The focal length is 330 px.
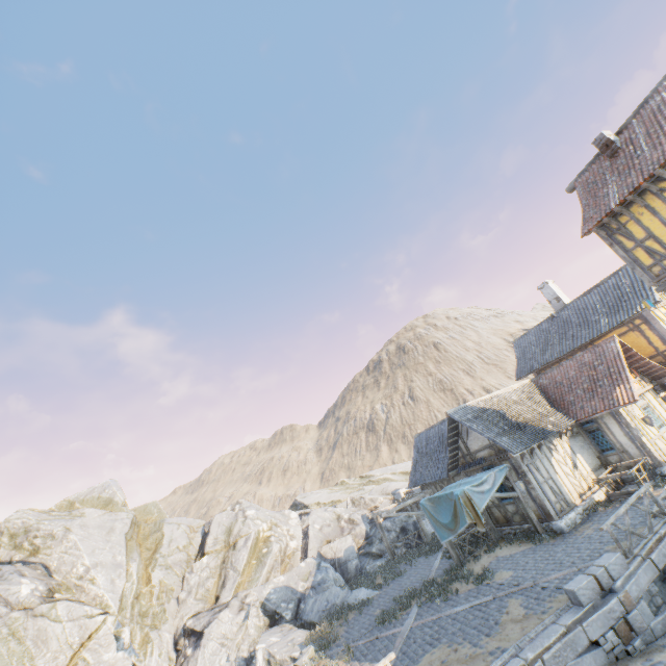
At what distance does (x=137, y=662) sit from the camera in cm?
1638

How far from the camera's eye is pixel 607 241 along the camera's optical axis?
1334 cm

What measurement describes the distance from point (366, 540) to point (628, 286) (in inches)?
945

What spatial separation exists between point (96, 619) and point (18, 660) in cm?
293

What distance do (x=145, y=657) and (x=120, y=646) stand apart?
4.40 ft

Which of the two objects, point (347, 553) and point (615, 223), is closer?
point (615, 223)

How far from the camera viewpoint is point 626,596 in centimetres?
870

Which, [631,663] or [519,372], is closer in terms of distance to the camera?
[631,663]

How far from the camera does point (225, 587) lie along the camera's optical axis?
782 inches

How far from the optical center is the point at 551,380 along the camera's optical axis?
20.2 metres

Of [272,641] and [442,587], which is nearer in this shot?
[442,587]

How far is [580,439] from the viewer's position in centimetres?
1752

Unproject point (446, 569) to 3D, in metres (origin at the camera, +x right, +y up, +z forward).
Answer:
(5.24, -10.88, 15.30)

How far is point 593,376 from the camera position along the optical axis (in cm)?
1759

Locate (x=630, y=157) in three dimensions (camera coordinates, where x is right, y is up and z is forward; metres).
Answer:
(11.29, 6.66, 12.66)

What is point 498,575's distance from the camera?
41.9 ft

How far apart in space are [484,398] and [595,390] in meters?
5.31

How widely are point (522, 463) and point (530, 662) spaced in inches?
356

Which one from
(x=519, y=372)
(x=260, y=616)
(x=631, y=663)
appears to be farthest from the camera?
(x=519, y=372)

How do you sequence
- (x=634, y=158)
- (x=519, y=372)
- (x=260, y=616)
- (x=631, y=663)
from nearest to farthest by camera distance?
(x=631, y=663), (x=634, y=158), (x=260, y=616), (x=519, y=372)

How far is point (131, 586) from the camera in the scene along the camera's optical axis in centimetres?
1927

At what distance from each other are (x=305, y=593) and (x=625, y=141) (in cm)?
2634

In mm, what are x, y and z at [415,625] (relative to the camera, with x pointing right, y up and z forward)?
(2960, -10481, 11914)
